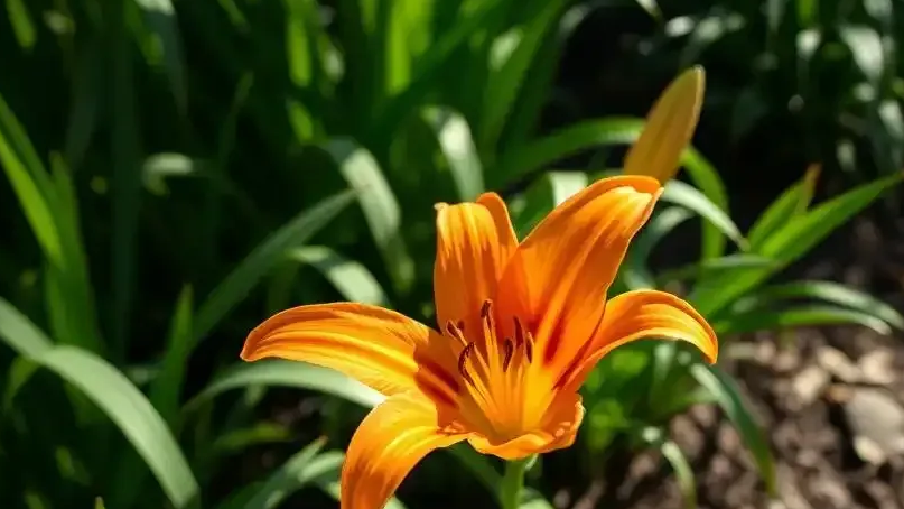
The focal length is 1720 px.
- depth of the orange lily flower
- 17.1 in
